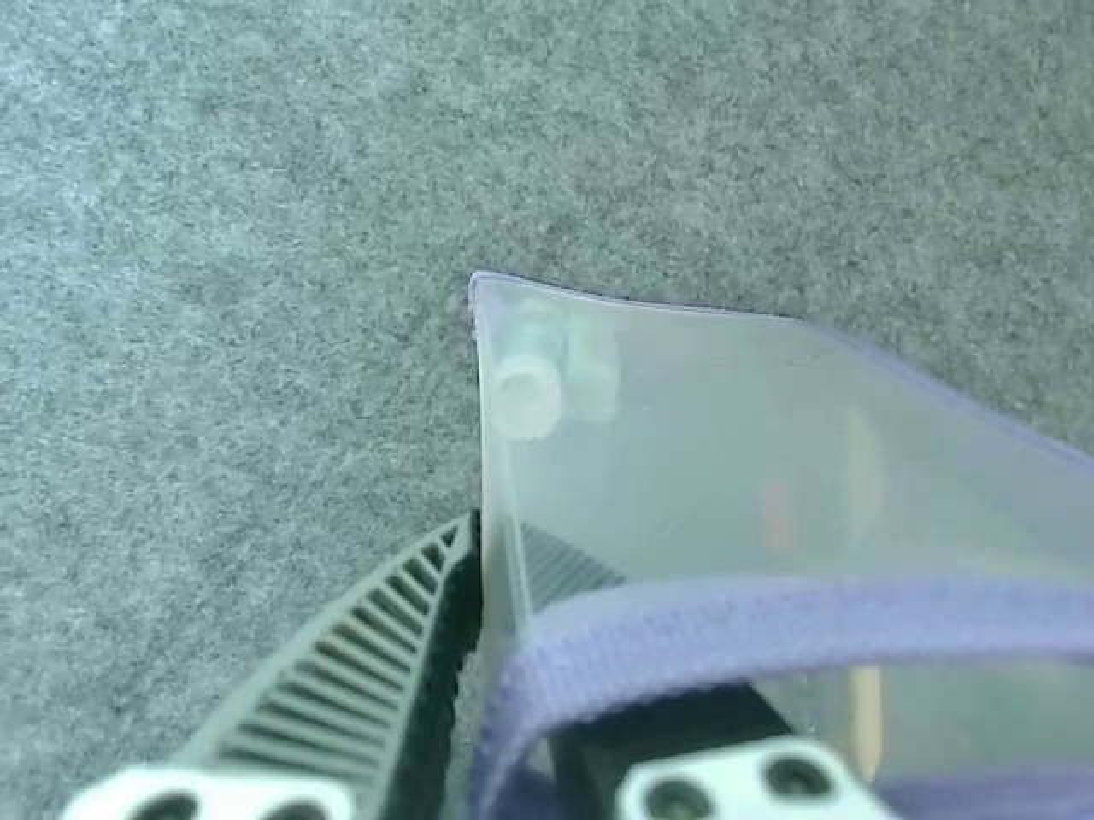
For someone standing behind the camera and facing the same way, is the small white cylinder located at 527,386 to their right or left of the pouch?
left

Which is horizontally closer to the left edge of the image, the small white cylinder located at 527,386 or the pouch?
the small white cylinder

